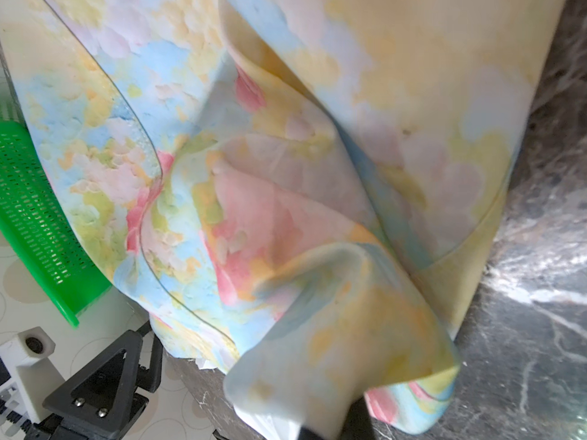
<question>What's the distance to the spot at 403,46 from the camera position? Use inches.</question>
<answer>2.9</answer>
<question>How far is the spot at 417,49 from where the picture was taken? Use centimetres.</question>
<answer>7.1</answer>
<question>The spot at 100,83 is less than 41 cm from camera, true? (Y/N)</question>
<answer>Y</answer>
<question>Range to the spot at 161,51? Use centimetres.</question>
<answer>14.2</answer>
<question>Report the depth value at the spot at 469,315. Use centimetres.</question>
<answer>12.4</answer>
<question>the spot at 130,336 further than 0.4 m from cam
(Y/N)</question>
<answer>N</answer>
